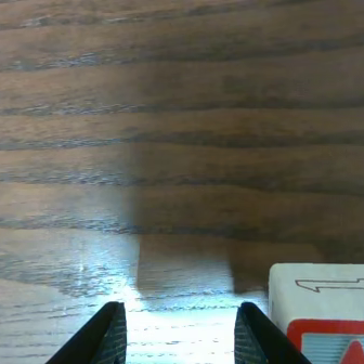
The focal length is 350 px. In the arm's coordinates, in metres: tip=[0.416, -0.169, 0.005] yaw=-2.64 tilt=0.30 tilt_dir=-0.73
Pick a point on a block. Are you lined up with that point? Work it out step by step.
Block: at (350, 336)
Where the gripper would land: (178, 297)
Gap right in the picture ≈ 0.041 m
Gap up in the picture ≈ 0.007 m (measured parallel to the ground, though from here the point appears below the landing spot)
Picture right, in the arm's axes = (cos(yaw), sin(yaw)) = (cos(-2.64), sin(-2.64)) = (-0.877, -0.481)
Picture up, in the arm's axes = (-sin(yaw), cos(yaw)) = (0.481, -0.877)
Move = gap right × picture right + gap up × picture up = 0.041 × (-0.877, -0.481) + 0.007 × (0.481, -0.877) = (-0.033, -0.026) m
Goal = tip + move = (0.416, -0.169) + (-0.033, -0.026) = (0.383, -0.195) m
Distance to move = √((-0.033)² + (-0.026)²) = 0.042 m
Lined up (within 0.02 m)? 0.042 ≥ 0.02, so no
